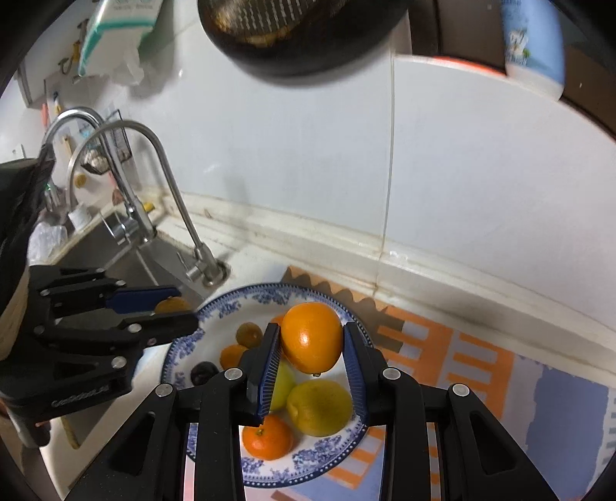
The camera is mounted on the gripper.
Q1. Which is nearer to the camera, would you say: the small fruit seen at (319,406) or the orange seen at (311,329)?
A1. the orange

Q2. need width of the orange seen at (311,329)
(in millimetres)
A2. 31 mm

Q3. Give me the range from the camera to the plate seen at (257,303). (in millimetres)
A3. 263 mm

